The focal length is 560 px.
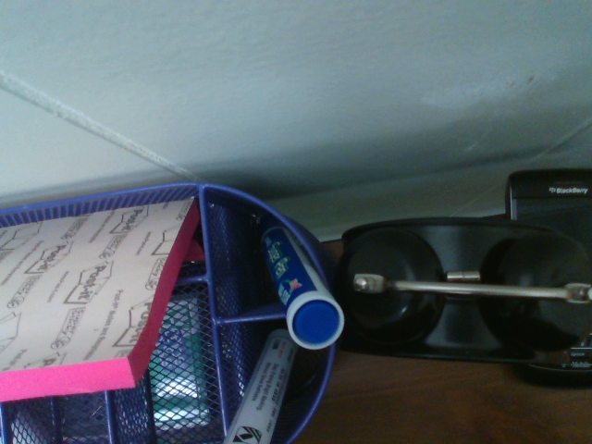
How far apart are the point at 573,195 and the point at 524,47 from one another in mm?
147

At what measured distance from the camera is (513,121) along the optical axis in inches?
8.13

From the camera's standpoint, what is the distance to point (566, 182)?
26.6 cm

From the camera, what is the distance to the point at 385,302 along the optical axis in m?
0.186

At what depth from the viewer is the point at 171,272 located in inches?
7.77

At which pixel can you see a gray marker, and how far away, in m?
(264, 399), 0.202 m

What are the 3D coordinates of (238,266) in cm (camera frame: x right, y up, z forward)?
(-2.4, -2.1, 23.1)

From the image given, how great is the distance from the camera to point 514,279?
0.182 m

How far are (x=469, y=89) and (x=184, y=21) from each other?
0.094m

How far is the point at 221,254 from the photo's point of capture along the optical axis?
0.215 metres

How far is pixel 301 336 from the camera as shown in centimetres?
16.4

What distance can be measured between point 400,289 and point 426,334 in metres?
0.024

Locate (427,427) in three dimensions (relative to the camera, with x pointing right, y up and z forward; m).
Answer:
(0.066, -0.106, 0.284)

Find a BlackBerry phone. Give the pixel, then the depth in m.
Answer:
(555, 198), 0.266 m

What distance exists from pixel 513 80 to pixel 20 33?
129mm

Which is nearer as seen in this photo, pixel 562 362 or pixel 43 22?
pixel 43 22

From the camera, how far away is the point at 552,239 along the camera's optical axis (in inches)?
7.32

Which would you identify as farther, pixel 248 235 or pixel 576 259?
pixel 248 235

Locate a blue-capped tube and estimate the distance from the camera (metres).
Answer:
(296, 288), 0.172 metres
